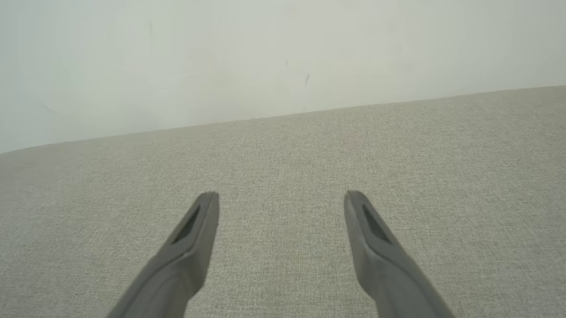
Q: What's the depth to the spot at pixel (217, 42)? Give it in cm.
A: Approximately 55.9 centimeters
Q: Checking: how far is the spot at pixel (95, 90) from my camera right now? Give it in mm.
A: Approximately 640 millimeters
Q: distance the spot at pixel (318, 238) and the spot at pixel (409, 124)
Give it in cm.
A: Approximately 19.5 centimeters
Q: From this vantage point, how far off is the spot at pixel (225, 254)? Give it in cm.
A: Approximately 23.3 centimeters
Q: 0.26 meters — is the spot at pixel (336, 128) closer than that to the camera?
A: No
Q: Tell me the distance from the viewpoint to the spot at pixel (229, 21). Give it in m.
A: Approximately 0.538 meters
